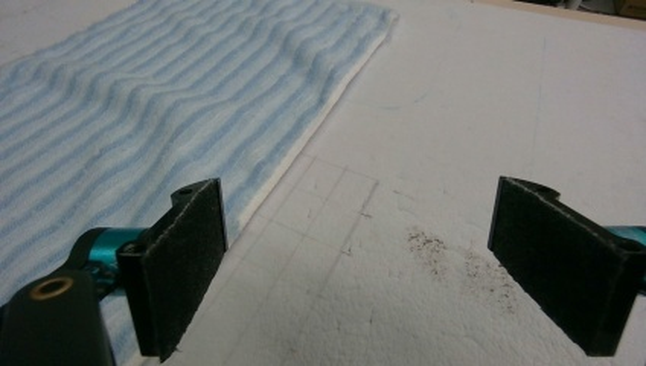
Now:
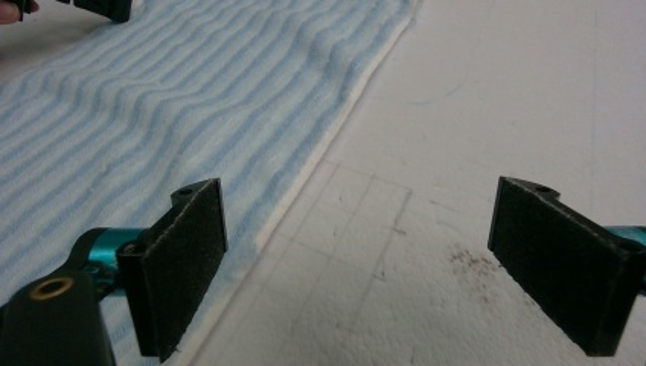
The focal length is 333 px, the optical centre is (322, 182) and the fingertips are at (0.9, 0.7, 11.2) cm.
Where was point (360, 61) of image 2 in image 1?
[340, 69]
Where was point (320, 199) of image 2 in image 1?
[297, 186]
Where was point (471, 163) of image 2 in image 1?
[431, 161]
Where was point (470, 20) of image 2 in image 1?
[438, 39]
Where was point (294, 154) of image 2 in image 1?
[276, 147]
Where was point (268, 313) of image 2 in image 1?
[246, 282]
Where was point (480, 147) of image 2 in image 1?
[440, 147]
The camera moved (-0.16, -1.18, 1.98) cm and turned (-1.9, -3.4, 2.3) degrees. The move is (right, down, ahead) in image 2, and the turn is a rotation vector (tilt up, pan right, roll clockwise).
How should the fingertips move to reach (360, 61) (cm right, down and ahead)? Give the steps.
Match in image 1: (340, 69)
Lens distortion: small
Without the rotation = (340, 69) rotated by (1.9, 3.4, -2.3) degrees = (355, 55)
Shift in y = 55 - 61 = -6 px, too small to triangulate
Depth by eye ~ 23.0 cm
Right of the camera = (x - centre x) * depth / focal length = (360 - 322) * 23.0 / 333 = 2.6 cm
Down from the camera = (y - centre y) * depth / focal length = (61 - 182) * 23.0 / 333 = -8.4 cm
From the fingertips = (right, down, depth) - fingertips = (2.6, -8.4, 23.0) - (0.9, 0.7, 11.2) = (1.7, -9.1, 11.8) cm
Between the fingers? no
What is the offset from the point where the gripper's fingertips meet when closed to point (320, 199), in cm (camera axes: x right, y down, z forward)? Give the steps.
Match in image 1: (297, 186)
Lens distortion: small
Without the rotation = (297, 186) rotated by (1.9, 3.4, -2.3) degrees = (317, 176)
Shift in y = 176 - 199 = -23 px
Pixels from centre = 176 - 182 = -6 px
Depth = (focal length * move down - pixels from centre * move ahead) / shift = (333 * (-1.18) - (-6) * 1.98) / (-23) = (-392.94 - (-11.88)) / (-23) = -381.06 / (-23) = 16.6 cm
Right of the camera = (x - centre x) * depth / focal length = (320 - 322) * 16.6 / 333 = -0.1 cm
Down from the camera = (y - centre y) * depth / focal length = (199 - 182) * 16.6 / 333 = 0.8 cm
From the fingertips = (right, down, depth) - fingertips = (-0.1, 0.8, 16.6) - (0.9, 0.7, 11.2) = (-1.0, 0.1, 5.4) cm
Between the fingers? no
